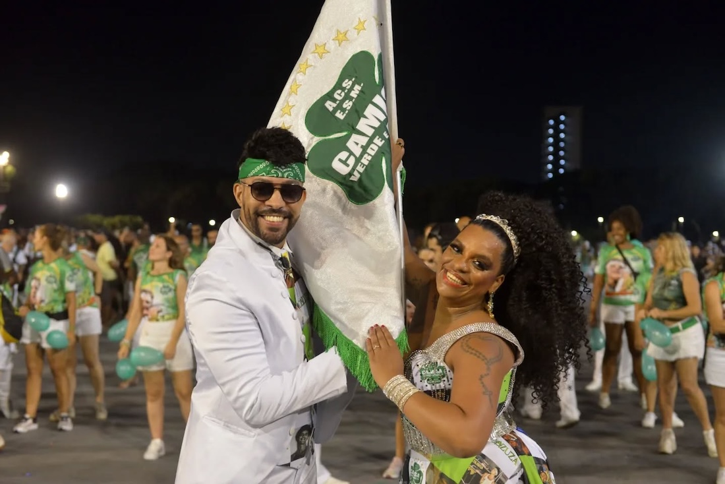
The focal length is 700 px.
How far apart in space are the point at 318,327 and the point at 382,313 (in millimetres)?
259

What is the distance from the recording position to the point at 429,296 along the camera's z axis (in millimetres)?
2846

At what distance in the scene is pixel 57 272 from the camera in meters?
7.23

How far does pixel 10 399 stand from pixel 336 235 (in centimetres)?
673

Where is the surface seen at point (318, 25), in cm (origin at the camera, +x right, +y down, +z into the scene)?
(-17, -83, 269)

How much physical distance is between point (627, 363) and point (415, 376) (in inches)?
323

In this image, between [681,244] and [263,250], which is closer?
[263,250]

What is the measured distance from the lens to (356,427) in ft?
24.5

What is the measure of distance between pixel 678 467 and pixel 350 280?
5.07m

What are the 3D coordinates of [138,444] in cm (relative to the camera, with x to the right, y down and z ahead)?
(-216, 195, 678)

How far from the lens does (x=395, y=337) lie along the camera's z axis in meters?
2.44

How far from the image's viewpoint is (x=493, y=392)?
223 centimetres

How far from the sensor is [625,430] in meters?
7.47

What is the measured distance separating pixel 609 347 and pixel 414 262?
243 inches

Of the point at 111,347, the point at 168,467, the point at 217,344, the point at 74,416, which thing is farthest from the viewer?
the point at 111,347

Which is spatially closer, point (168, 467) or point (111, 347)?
point (168, 467)

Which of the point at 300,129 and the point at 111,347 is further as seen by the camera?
the point at 111,347

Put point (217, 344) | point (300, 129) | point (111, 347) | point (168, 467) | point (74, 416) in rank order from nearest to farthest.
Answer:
point (217, 344), point (300, 129), point (168, 467), point (74, 416), point (111, 347)

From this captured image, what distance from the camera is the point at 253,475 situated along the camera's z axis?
2.32 metres

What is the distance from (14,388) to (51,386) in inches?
17.1

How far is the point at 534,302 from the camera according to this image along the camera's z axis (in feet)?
8.55

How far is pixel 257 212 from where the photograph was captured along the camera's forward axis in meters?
2.41

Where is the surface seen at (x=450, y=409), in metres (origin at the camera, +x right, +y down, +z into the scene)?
(0.27, 0.51, 2.16)
